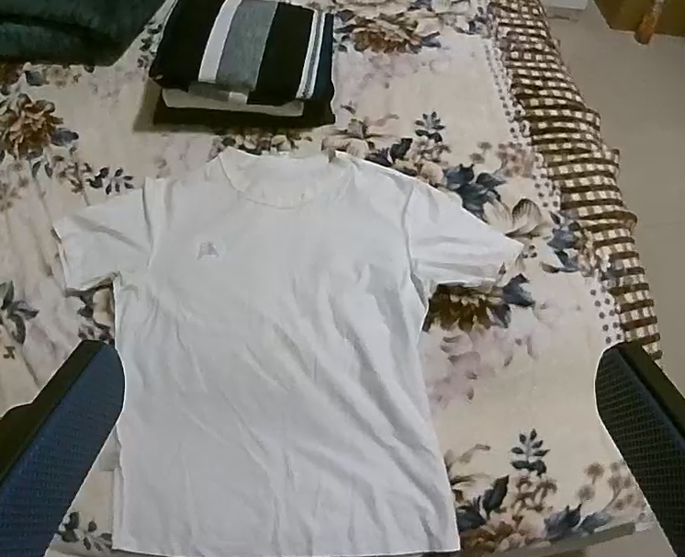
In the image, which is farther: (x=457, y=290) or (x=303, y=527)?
(x=457, y=290)

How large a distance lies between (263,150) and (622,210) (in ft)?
2.28

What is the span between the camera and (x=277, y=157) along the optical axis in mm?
1018

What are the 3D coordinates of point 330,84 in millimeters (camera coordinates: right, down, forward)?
(-24, -352, 986)

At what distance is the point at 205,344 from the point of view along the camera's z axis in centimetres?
83.1

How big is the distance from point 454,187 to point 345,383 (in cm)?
40.2

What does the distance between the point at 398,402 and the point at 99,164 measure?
2.300ft

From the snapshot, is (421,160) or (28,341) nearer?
(28,341)

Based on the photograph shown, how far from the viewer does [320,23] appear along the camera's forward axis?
1002 millimetres

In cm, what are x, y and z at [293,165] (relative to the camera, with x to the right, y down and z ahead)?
(-9.0, -20.2, 100.6)

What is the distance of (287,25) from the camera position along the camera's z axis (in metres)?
0.99

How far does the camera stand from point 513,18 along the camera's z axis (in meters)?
1.21

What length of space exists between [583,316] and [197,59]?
797 mm

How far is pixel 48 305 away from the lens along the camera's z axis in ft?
2.82

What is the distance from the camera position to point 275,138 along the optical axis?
104.1 cm

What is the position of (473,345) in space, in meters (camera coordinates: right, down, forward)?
(0.198, 0.105, 0.848)

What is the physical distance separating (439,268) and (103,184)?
2.059ft

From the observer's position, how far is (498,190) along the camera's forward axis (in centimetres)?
97.7

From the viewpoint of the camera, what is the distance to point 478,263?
891 mm

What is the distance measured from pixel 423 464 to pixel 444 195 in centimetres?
45.5

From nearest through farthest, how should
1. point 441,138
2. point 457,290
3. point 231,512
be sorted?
point 231,512 < point 457,290 < point 441,138

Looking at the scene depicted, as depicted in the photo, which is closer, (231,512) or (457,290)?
(231,512)

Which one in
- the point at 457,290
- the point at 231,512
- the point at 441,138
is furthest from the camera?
the point at 441,138
